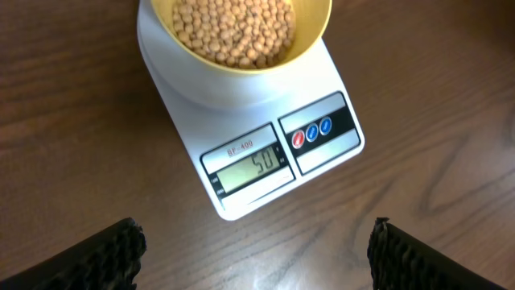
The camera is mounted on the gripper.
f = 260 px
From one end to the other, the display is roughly 5.2 cm.
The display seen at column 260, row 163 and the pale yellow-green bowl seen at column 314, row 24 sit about 11.6 cm from each other.
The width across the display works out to 1.9 cm.
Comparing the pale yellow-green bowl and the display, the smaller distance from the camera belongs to the pale yellow-green bowl.
